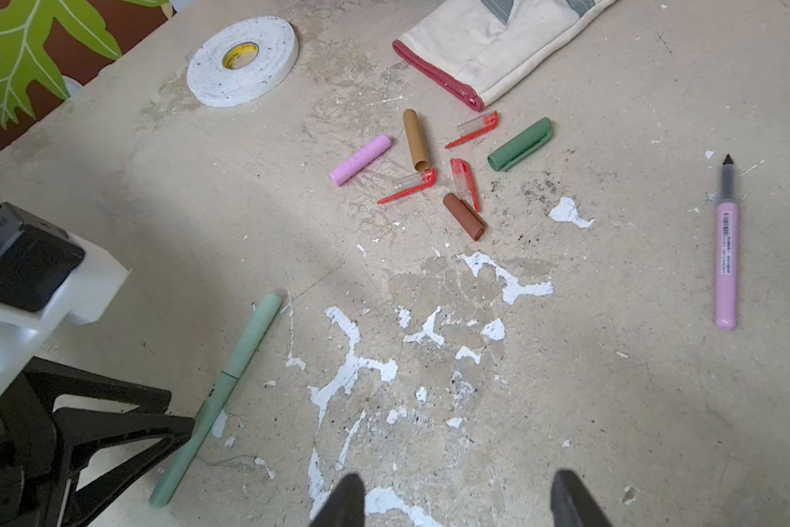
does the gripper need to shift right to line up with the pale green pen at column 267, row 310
nope
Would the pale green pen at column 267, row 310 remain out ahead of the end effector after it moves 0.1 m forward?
yep
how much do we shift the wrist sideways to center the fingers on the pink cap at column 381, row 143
0.063 m to the left
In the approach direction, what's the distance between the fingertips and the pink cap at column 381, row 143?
about 0.298 m
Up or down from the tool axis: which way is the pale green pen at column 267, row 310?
down
